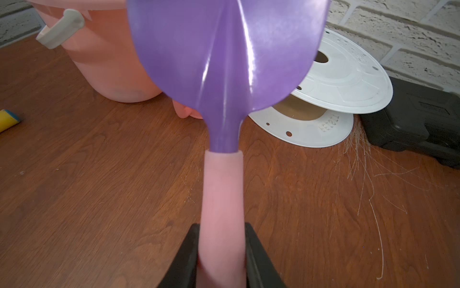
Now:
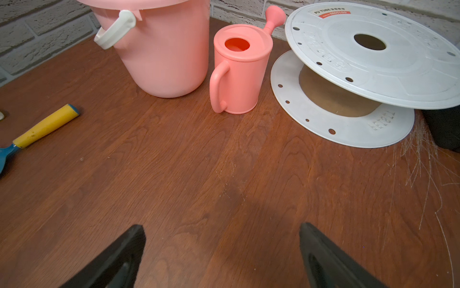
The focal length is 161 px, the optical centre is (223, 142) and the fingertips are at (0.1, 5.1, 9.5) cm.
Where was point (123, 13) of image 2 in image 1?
[68, 12]
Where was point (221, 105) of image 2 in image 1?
[186, 111]
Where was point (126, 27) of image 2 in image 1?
[74, 27]
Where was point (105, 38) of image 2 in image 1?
[48, 37]
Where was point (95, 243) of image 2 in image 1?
[38, 268]
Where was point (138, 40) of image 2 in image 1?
[90, 41]
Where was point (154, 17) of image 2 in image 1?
[107, 19]
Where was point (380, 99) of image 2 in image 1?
[323, 105]
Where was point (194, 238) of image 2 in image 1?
[156, 248]
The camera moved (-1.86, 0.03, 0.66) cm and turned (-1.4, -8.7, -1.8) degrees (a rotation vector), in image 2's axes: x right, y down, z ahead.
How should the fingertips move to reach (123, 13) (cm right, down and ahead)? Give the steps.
Same point in image 1: (68, 12)
Lens distortion: small
With the camera's turn undone = (68, 12) rotated by (1.4, 8.7, 1.8) degrees = (111, 17)
Disparity in x = 111 - 123 = -12 px
Pixels from centre = 111 - 223 = -112 px
Depth = (focal length * move right - pixels from centre * move ahead) / disparity = (161 * (-1.86) - (-112) * 0.66) / (-12) = (-299.46 - (-73.92)) / (-12) = -225.54 / (-12) = 18.8 cm
Right of the camera ~ -11.7 cm
Down from the camera ~ -14.0 cm
From the fingertips = (right, down, depth) - fingertips = (-11.7, -14.0, 18.8) - (0.1, 5.1, 9.5) = (-11.8, -19.1, 9.3) cm
Would the fingertips close on that exact spot? no
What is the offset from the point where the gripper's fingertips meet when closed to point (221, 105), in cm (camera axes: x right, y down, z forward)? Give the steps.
Same point in image 1: (186, 111)
Lens distortion: small
With the camera's turn undone = (186, 111) rotated by (1.4, 8.7, 1.8) degrees = (212, 107)
Disparity in x = 212 - 221 = -9 px, too small to triangulate
Depth by eye ~ 31.1 cm
Right of the camera ~ -0.2 cm
Down from the camera ~ -6.5 cm
From the fingertips = (right, down, depth) - fingertips = (-0.2, -6.5, 31.1) - (0.1, 5.1, 9.5) = (-0.3, -11.6, 21.6) cm
Would the fingertips close on that exact spot? no
